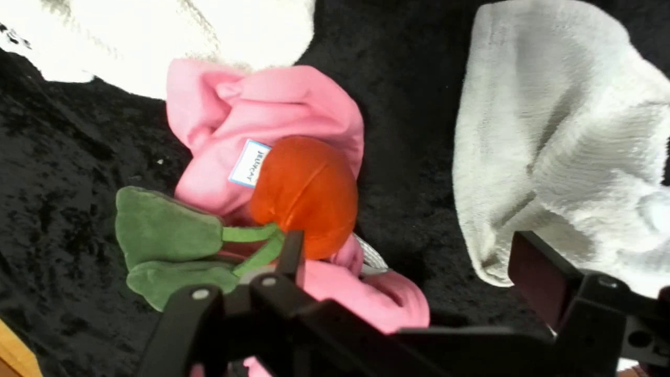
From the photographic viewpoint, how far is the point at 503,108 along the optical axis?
0.879ft

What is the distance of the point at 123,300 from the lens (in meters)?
0.387

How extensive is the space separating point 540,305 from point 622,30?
19.4 centimetres

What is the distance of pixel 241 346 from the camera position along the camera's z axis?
0.112 m

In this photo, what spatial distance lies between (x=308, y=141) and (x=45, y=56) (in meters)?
0.220

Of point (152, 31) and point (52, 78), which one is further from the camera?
point (52, 78)

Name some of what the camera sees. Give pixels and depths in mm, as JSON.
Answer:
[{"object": "plush", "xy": [309, 193], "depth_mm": 227}]

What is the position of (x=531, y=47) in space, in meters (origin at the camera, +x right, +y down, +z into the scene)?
(0.125, -0.093, 0.248)

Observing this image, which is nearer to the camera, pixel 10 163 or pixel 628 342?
pixel 628 342

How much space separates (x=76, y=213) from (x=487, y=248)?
36.3cm

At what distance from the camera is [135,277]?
25.3 cm

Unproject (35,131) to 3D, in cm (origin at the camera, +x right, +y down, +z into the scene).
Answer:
(-25.5, -5.0, 32.6)

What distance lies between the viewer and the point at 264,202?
23.6 cm

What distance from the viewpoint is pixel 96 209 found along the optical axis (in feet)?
1.143

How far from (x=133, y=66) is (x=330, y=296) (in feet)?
0.682

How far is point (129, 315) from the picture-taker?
395 millimetres

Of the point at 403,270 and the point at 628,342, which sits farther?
the point at 403,270

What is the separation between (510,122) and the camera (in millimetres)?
271
